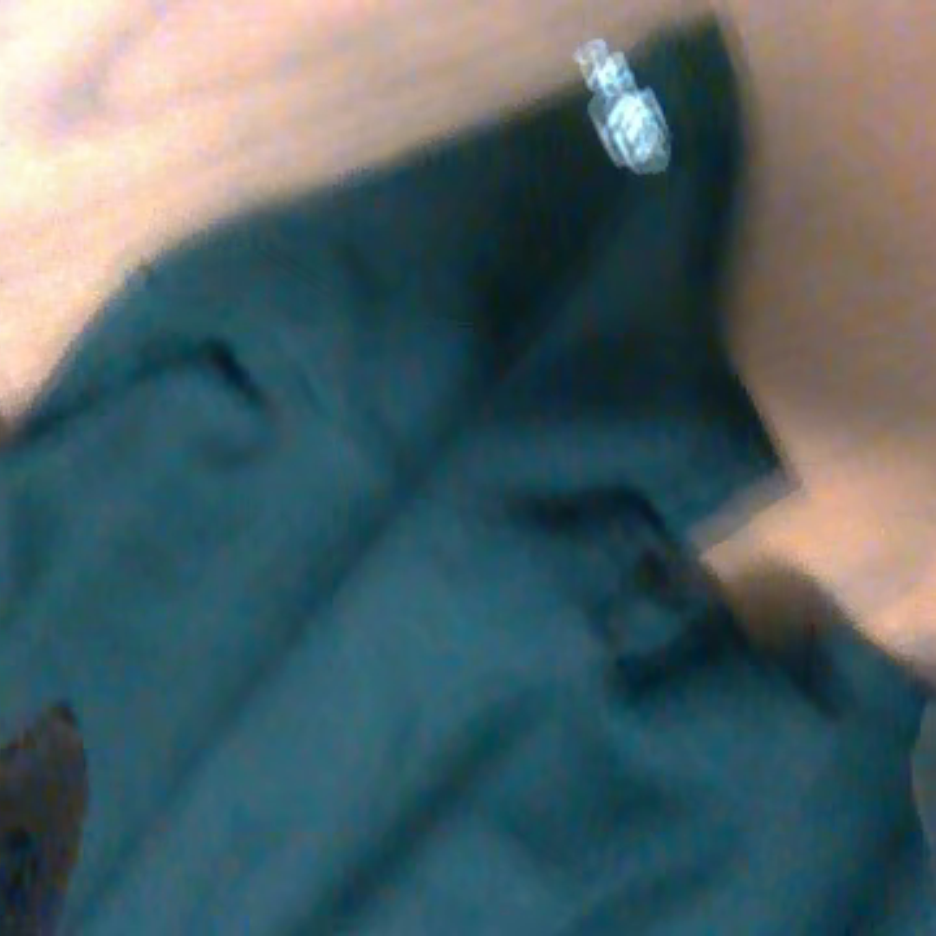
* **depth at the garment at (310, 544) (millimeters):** 243
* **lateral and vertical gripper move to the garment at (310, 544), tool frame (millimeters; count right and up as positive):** [-53, -51]
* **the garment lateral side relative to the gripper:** left
